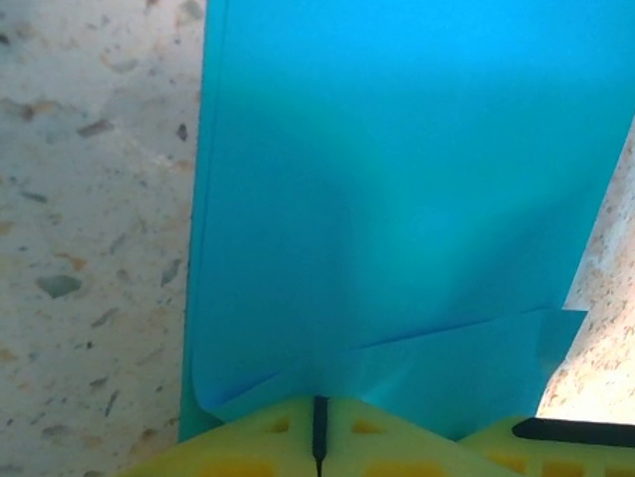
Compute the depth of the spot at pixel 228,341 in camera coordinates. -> 7.6 cm
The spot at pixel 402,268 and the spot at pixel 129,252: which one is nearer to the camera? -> The spot at pixel 129,252
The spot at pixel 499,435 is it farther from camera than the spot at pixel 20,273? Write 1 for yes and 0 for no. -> 1
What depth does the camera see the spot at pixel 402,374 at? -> 10.6 cm
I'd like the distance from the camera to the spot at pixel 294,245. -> 7.6 cm
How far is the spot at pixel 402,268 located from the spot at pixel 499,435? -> 5.0 cm
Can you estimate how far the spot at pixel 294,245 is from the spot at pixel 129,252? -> 2.3 cm
